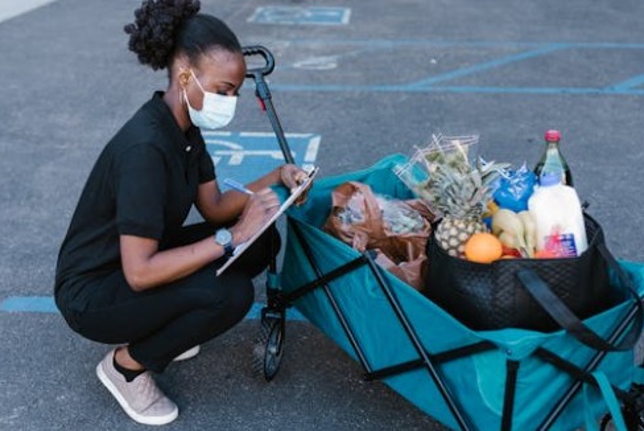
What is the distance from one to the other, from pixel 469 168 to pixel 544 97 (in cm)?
425

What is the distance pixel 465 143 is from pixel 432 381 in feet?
2.82

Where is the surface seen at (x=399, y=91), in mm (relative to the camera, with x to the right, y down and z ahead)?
(615, -983, 6961)

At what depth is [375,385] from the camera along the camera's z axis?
331 centimetres

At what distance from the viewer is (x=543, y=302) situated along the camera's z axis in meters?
2.36

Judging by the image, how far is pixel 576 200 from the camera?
2.73 meters

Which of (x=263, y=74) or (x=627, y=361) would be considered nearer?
(x=627, y=361)

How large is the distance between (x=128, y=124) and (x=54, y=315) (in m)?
1.28

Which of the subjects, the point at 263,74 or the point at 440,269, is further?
the point at 263,74

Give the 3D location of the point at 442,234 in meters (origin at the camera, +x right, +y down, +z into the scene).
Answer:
(0.37, 0.06, 2.69)

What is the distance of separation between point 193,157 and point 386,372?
102cm

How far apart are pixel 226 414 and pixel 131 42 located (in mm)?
1354

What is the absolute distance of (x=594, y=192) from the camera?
16.5 ft

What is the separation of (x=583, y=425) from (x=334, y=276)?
3.08 feet

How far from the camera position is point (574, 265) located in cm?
251

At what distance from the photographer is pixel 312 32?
9038 mm

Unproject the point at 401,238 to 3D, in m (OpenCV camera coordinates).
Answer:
(0.28, 0.08, 3.11)

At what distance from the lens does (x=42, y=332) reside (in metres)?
3.65

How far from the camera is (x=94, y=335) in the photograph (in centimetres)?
303

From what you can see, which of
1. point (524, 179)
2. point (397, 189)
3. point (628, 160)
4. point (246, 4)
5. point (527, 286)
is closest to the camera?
point (527, 286)

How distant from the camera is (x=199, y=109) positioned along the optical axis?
9.40ft

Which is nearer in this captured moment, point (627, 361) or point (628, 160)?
point (627, 361)

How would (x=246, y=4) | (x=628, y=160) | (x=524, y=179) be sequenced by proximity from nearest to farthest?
(x=524, y=179)
(x=628, y=160)
(x=246, y=4)
